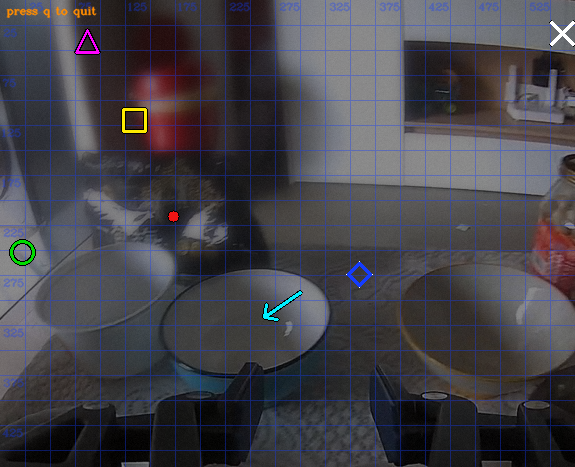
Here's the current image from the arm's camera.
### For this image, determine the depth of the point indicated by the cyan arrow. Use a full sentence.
The point indicated by the cyan arrow has a depth from the camera of 0.42 m.

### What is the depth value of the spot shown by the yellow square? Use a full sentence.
Judging by eye, the spot shown by the yellow square is 1.61 m from the camera.

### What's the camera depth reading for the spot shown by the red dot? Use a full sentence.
The camera is separated from the spot shown by the red dot by 0.51 m.

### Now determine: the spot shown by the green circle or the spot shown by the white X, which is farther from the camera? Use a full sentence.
Depth comparison of the spot shown by the green circle and the spot shown by the white X: the farther is the spot shown by the green circle.

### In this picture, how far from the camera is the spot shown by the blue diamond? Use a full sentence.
The camera sees the spot shown by the blue diamond at a depth of 0.54 m.

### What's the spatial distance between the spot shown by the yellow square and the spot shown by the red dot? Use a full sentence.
distance from the spot shown by the yellow square to the spot shown by the red dot is roughly 1.25 m

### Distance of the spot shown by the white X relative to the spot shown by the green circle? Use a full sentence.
Between the spot shown by the green circle and the spot shown by the white X, the distance is 2.16 m.

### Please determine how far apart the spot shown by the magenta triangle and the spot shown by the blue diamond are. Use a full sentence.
The direct distance between the spot shown by the magenta triangle and the spot shown by the blue diamond works out to 1.29 m.

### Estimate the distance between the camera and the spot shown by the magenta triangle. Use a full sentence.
The distance between the lens and the spot shown by the magenta triangle is 1.34 m.

